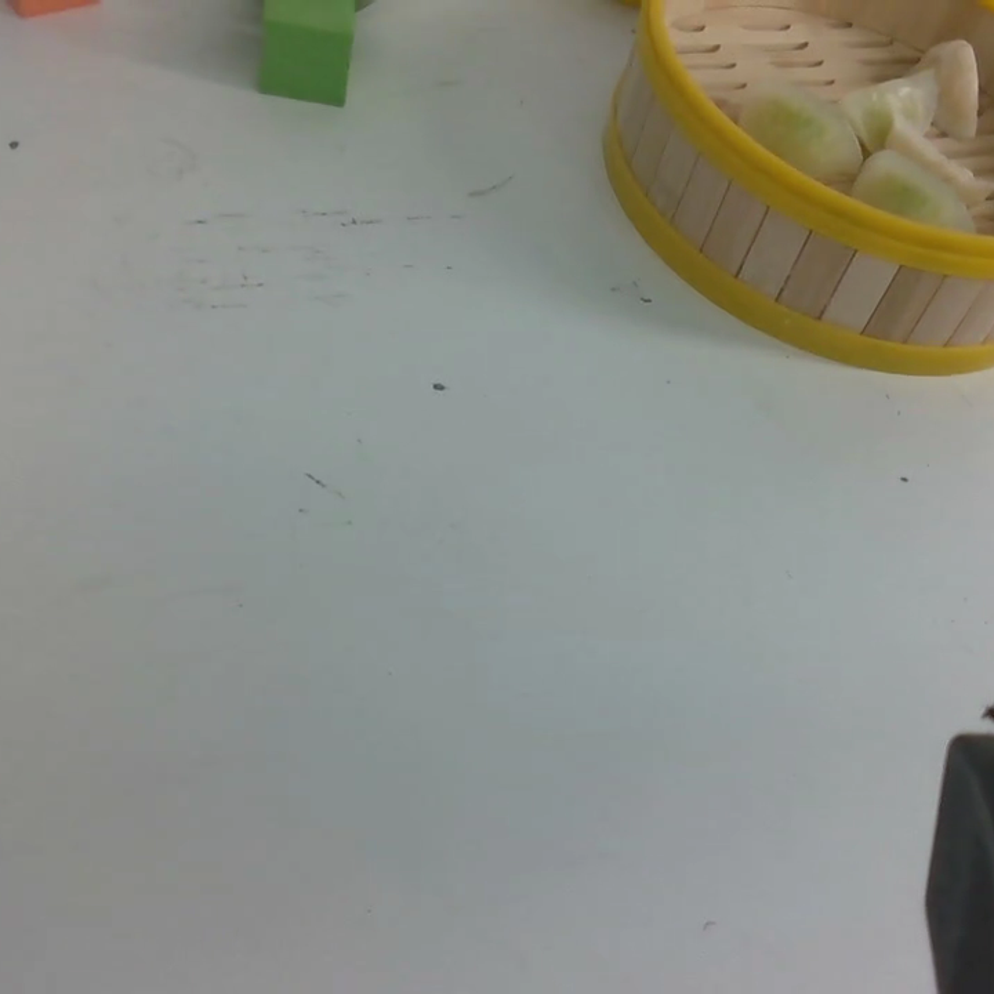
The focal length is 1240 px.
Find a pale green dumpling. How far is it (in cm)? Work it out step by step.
Position in the image: (793, 122)
Endpoints: (746, 94), (860, 163)
Apparent size = sqrt((860 - 746)^2 + (163 - 94)^2) = 133 px
True size: about 5.6 cm
Distance from the camera = focal length * true size / apparent size = 1240 * 5.6 / 133 = 52.2 cm
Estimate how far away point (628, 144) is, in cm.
52.0
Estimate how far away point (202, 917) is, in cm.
30.8
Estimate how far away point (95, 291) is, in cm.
42.4
